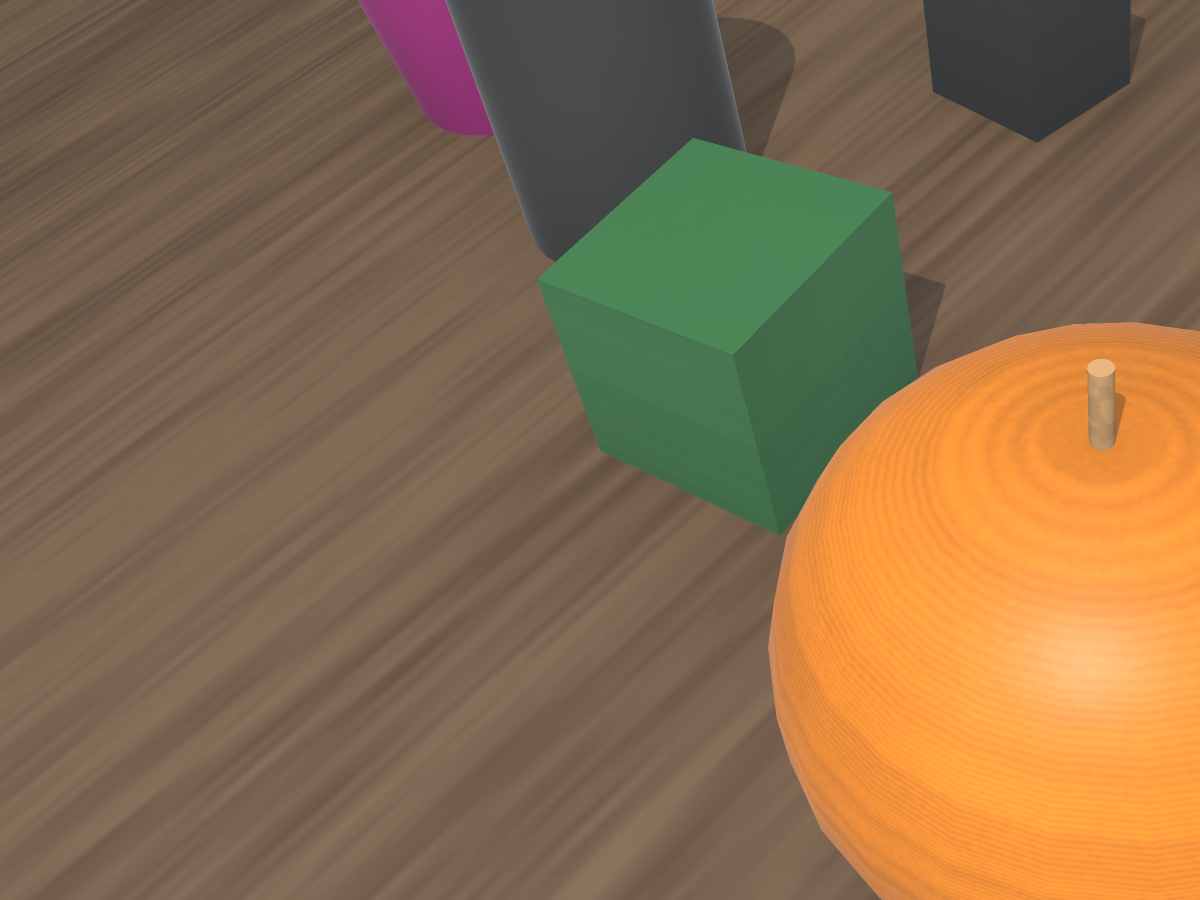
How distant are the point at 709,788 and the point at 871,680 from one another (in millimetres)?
71

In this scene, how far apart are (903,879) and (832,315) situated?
10.2 cm

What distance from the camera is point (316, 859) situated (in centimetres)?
21.8

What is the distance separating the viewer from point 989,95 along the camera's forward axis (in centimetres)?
29.9

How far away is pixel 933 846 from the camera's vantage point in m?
0.142

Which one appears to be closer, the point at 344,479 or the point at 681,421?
the point at 681,421

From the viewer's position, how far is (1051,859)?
0.134 m

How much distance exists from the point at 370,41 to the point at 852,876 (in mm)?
292

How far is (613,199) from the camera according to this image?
0.286m

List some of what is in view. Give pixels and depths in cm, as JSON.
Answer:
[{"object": "block", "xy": [735, 325], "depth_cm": 21.4}]

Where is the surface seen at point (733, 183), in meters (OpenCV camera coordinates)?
(0.023, -0.045, 0.239)

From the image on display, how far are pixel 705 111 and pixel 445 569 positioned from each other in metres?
0.106

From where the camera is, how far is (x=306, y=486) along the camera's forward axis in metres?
0.278

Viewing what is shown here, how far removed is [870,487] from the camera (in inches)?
6.02

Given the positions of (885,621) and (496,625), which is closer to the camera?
(885,621)

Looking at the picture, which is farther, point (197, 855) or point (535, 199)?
point (535, 199)

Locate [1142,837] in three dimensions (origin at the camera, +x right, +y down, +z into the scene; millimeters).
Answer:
(50, 36, 130)

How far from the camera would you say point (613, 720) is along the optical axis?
22.1cm
